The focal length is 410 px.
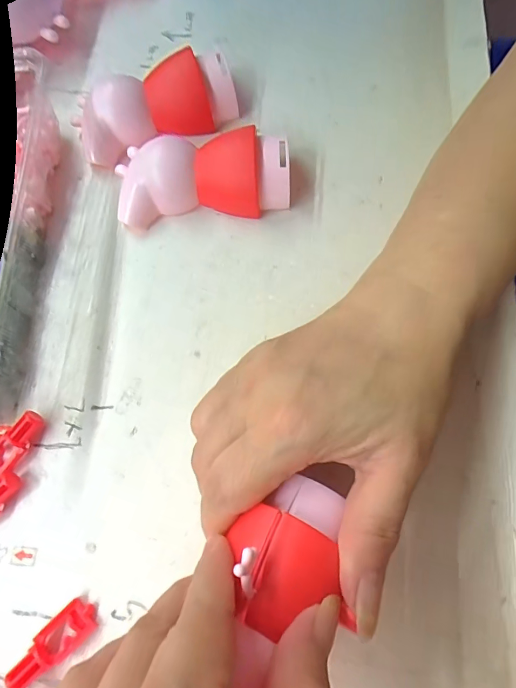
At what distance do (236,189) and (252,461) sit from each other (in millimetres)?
159

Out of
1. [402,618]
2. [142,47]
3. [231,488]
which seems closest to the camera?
[231,488]

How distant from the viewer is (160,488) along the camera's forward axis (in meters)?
0.205

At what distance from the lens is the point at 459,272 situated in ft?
0.550

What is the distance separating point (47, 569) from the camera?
7.75 inches

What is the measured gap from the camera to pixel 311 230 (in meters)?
0.247

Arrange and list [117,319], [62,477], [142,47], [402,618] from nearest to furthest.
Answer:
1. [402,618]
2. [62,477]
3. [117,319]
4. [142,47]

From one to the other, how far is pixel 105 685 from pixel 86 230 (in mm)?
225

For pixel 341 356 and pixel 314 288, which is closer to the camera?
pixel 341 356

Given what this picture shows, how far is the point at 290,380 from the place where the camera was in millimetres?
157

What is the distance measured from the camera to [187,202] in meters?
0.250

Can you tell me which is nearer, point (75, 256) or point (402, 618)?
point (402, 618)

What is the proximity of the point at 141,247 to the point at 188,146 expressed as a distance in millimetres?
65

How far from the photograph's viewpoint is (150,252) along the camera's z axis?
0.246 meters

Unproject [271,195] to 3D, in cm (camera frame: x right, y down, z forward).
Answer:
(0.8, -8.6, 24.2)

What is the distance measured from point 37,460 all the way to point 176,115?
8.72 inches

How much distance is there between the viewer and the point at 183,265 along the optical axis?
0.798ft

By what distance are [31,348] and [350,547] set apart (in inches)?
7.61

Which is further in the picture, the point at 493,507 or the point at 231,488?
the point at 493,507

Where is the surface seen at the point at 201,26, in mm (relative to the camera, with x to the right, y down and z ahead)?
(-42, -232, 303)

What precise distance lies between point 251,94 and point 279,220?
0.306 feet

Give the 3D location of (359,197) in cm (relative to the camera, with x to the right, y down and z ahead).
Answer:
(6.1, -8.8, 24.9)

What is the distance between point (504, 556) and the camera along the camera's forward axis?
0.187m
